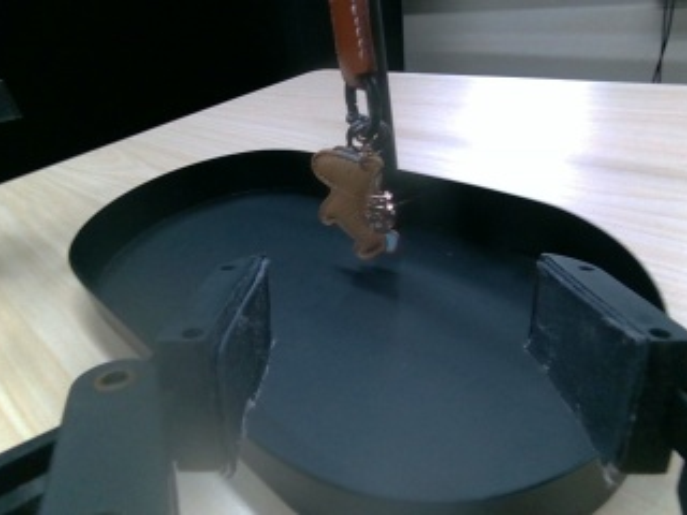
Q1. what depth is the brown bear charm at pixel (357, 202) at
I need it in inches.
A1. ~8.5 inches

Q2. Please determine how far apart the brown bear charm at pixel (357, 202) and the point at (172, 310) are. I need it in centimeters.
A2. ~10.5 centimeters

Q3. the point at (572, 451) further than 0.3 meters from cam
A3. No

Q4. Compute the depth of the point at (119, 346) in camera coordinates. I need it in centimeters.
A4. ~21.8 centimeters

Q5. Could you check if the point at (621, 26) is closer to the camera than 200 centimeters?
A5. Yes

